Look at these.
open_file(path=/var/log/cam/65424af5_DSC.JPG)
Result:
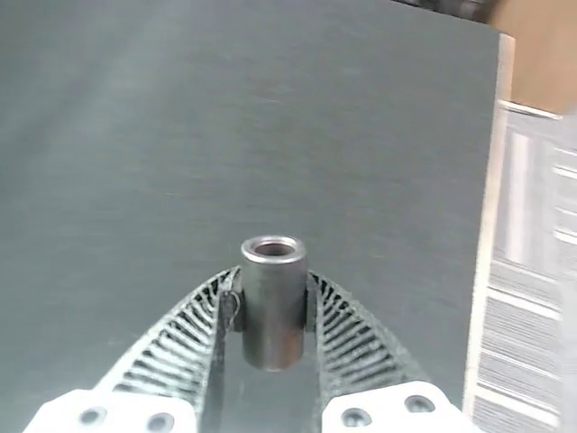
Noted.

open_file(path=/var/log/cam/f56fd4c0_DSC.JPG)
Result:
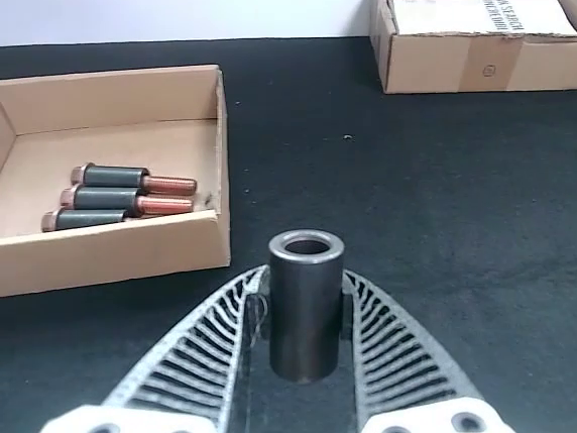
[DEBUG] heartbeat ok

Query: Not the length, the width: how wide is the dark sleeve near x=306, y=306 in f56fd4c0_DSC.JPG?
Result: Looks like 1.9 cm.
